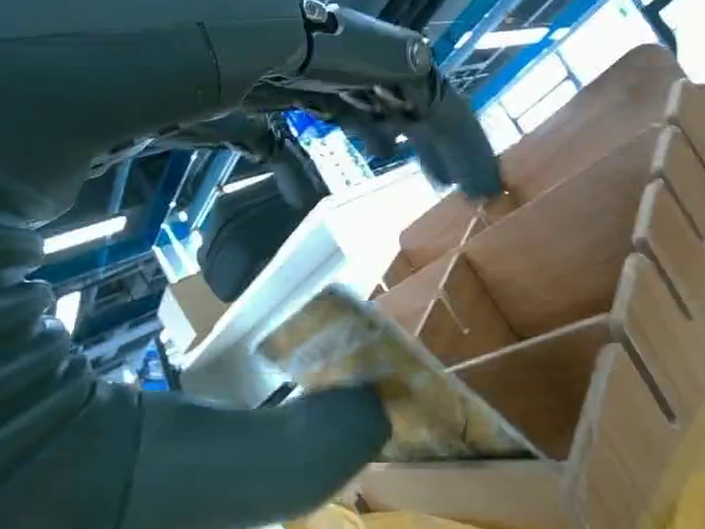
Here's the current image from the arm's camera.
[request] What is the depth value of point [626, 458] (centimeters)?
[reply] 8.7 cm
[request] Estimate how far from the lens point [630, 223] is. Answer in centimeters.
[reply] 15.7 cm
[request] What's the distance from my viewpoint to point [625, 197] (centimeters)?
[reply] 15.5 cm
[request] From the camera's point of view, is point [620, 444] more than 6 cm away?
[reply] Yes
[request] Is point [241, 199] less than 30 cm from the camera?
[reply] No
